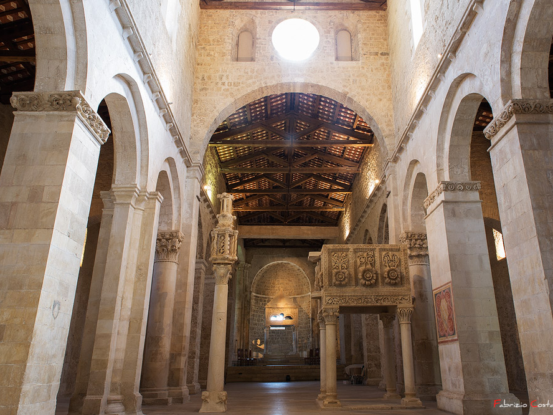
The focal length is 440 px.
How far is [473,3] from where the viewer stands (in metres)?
7.63

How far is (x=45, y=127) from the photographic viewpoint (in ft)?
20.0

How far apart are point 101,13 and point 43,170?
121 inches

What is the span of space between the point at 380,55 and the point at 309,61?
2.39m

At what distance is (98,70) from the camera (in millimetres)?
7148

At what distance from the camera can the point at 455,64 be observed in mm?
8760

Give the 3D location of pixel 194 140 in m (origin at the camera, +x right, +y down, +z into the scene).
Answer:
(-2.58, -2.11, 13.92)

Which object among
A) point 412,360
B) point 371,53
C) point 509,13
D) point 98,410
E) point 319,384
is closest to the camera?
point 509,13

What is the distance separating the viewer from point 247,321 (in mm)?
28458

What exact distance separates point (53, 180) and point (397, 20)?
461 inches

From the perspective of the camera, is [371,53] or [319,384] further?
[319,384]

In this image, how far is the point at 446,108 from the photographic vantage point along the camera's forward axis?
9337 millimetres

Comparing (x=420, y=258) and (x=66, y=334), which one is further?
(x=420, y=258)

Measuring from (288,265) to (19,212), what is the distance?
26248mm

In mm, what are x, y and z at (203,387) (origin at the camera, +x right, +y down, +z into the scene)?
(-2846, 7022, 17160)

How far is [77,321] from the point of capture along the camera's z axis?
14.6m

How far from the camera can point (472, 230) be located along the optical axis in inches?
347

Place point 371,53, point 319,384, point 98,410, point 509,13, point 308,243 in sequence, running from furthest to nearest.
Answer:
point 308,243
point 319,384
point 371,53
point 98,410
point 509,13

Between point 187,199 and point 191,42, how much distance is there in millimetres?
5111

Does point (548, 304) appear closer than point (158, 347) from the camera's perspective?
Yes

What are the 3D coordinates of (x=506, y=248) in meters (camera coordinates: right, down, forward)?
(3.37, 0.60, 6.38)

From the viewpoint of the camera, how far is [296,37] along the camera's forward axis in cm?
1605

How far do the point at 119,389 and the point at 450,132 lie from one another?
8.47 meters
